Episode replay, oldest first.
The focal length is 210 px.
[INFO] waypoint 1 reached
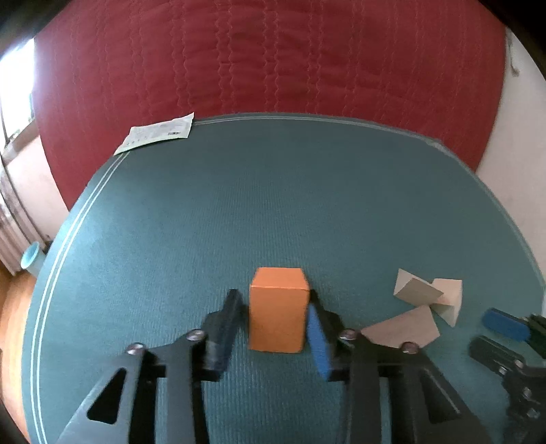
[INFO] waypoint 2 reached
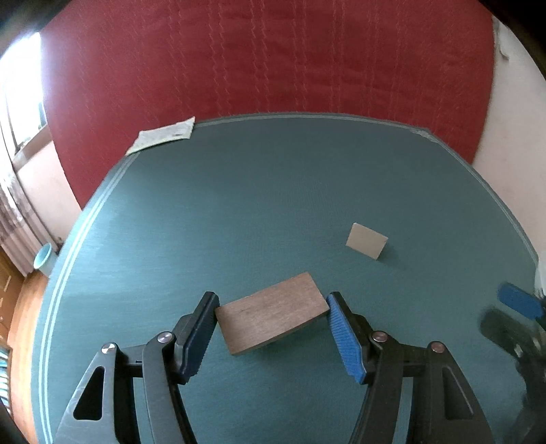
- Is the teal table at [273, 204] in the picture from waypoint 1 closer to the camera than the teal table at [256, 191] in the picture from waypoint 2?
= Yes
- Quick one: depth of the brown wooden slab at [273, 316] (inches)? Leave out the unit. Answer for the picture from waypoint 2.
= 4.2
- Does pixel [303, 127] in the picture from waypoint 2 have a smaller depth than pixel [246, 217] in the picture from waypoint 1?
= No
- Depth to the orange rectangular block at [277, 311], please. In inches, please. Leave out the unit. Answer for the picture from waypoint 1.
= 4.1
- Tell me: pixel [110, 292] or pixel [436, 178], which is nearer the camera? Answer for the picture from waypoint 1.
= pixel [110, 292]
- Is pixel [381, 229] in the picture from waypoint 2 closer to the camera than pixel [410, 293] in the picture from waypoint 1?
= No
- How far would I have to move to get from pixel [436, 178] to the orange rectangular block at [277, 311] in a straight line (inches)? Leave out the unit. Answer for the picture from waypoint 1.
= 13.2
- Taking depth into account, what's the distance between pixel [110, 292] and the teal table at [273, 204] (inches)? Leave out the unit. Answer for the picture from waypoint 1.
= 6.3
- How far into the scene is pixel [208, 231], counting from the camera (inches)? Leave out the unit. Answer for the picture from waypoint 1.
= 6.6
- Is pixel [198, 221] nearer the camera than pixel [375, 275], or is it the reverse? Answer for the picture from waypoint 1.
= pixel [375, 275]
